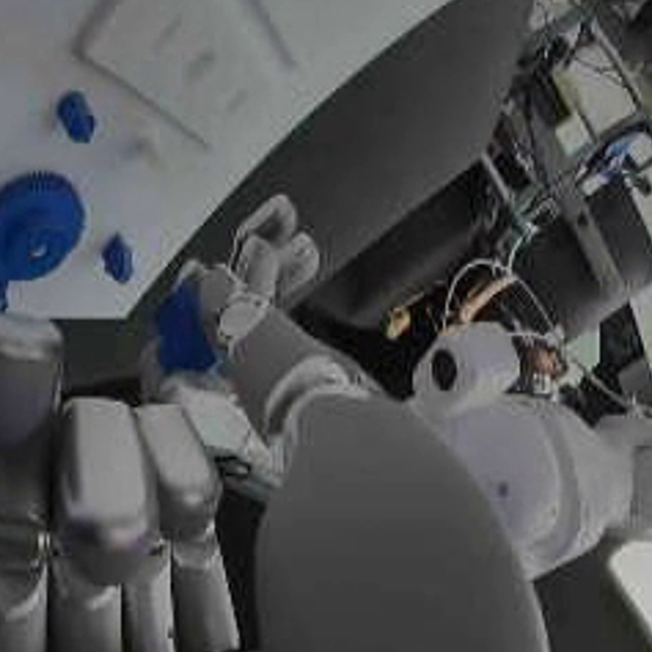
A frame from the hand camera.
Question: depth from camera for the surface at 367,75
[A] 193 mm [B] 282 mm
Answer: B

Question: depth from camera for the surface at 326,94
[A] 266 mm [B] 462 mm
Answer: A

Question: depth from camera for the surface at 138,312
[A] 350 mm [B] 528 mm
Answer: A

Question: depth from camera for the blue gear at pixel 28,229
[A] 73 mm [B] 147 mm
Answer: B

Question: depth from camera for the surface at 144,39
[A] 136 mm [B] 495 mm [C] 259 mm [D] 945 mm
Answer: A

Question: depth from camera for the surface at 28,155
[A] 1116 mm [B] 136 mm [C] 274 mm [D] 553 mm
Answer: B

